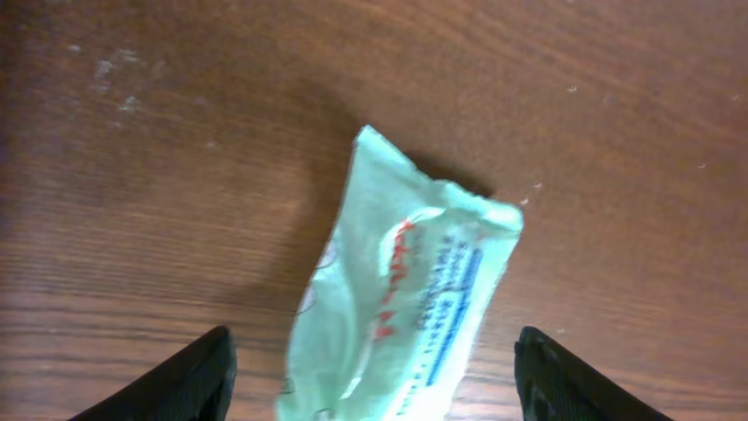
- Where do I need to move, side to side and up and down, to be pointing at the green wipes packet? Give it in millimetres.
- Right: 17 mm, up: 12 mm
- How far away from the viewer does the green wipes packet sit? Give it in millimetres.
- 122 mm
